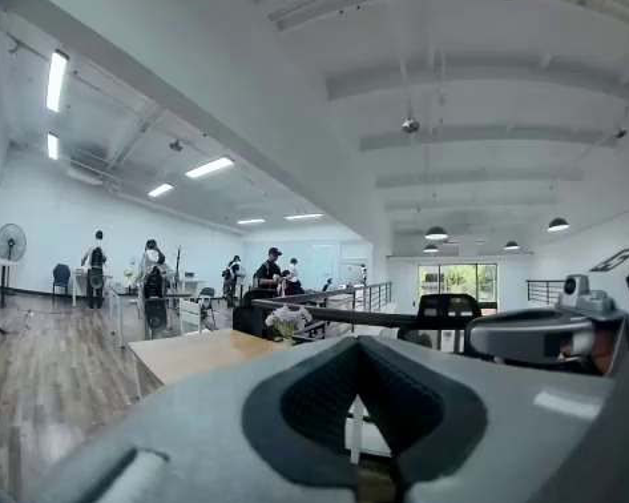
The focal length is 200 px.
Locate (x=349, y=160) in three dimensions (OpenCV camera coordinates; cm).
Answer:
(57.8, -164.1, 334.8)

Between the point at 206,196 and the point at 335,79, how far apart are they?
5.51m

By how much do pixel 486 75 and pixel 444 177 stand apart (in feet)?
9.81

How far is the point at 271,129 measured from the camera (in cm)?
159.6

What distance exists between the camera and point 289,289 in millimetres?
3519

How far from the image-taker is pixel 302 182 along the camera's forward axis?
2.09m

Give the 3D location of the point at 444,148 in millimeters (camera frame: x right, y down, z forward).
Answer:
(2532, -2092, 3153)

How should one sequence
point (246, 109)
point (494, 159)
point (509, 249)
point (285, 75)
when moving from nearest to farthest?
point (246, 109), point (285, 75), point (494, 159), point (509, 249)

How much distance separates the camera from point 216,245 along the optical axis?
6.88 m

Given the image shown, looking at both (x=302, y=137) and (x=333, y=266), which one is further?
(x=333, y=266)

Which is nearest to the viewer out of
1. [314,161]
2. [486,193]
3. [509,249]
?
[314,161]

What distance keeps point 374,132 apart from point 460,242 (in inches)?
184.97

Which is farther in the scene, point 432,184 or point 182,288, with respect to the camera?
point 182,288

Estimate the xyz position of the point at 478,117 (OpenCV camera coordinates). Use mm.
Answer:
(2658, -2299, 2247)

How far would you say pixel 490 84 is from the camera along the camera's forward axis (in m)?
1.57

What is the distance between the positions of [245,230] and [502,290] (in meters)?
9.35

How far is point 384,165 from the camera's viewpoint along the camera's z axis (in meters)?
4.19

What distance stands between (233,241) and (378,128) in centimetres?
618.3

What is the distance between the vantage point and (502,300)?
4826 mm

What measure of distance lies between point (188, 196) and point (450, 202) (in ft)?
25.95

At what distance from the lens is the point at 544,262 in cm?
402.0

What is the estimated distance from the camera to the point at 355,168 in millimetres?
3674

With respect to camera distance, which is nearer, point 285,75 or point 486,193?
point 285,75
